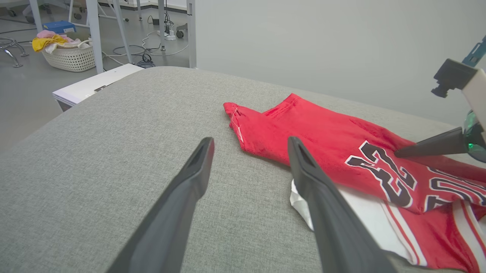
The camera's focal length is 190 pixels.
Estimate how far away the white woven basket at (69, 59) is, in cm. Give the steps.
Physical size ≈ 13.1 cm
Edges: (66, 47), (72, 71)
Size in pixels = √((72 - 66)² + (71 - 47)²) = 25 px
Depth = focal length · physical size / size in pixels = 190 · 13.1 / 25 = 99.6 cm
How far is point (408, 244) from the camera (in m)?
0.169
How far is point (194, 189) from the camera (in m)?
0.076
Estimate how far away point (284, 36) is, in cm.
56.6
